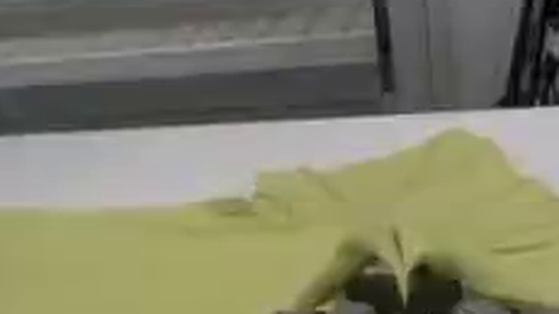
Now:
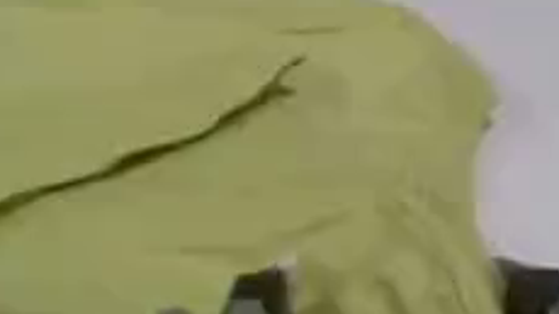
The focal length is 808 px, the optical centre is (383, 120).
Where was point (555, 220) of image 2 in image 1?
out of view
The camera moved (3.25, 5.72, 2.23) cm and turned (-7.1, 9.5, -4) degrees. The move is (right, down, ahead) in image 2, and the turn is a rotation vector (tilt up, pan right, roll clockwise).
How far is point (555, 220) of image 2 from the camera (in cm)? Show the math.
In image 1: out of view, so can't triangulate
Depth by eye ~ 26.9 cm
